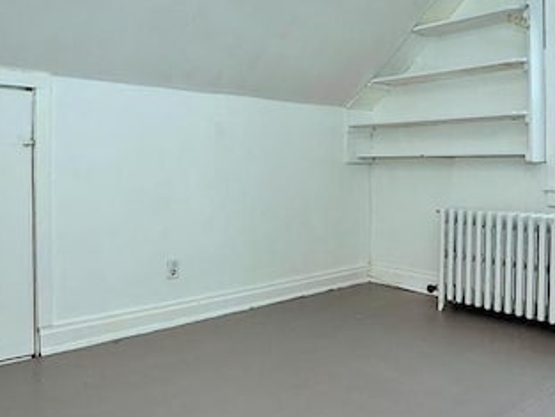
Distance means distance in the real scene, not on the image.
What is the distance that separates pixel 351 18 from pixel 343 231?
180cm

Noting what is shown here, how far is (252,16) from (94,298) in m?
1.93

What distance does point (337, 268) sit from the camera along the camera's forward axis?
459 cm

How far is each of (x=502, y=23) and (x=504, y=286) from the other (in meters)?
1.83

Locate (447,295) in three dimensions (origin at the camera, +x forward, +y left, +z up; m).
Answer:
(3.78, -1.21, -0.61)

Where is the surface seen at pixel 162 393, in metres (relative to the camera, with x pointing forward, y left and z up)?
(2.56, 0.51, -0.83)

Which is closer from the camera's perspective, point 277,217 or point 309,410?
point 309,410

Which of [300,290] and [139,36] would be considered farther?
[300,290]

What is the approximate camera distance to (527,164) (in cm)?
359

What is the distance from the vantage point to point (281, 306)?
4043 millimetres

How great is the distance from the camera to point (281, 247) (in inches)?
166

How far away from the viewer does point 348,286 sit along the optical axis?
15.0 ft

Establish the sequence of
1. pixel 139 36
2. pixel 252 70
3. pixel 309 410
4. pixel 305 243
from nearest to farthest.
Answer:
1. pixel 309 410
2. pixel 139 36
3. pixel 252 70
4. pixel 305 243

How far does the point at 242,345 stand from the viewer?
126 inches

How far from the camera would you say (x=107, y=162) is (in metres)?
3.34

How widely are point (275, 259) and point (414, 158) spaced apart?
1.39 meters

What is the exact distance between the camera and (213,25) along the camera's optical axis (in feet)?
10.6

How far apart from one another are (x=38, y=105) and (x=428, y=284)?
302 centimetres

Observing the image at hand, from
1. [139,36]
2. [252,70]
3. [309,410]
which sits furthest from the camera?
[252,70]

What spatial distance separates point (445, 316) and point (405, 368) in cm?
103

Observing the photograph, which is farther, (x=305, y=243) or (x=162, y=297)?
(x=305, y=243)

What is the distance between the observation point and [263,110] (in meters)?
4.06

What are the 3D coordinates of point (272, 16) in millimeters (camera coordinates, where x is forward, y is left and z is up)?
(3333, 24, 1199)
